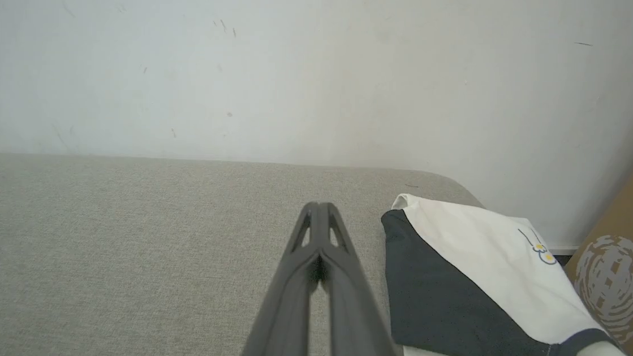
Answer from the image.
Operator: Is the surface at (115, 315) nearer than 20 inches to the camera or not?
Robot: yes
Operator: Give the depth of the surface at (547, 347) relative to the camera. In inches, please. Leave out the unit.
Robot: 8.4
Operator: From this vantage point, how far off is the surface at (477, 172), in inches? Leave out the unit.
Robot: 24.5
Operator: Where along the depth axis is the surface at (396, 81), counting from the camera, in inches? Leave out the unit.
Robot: 20.3
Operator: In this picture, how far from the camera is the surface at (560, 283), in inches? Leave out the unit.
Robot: 10.2
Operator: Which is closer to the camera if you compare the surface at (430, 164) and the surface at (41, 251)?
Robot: surface at (41, 251)
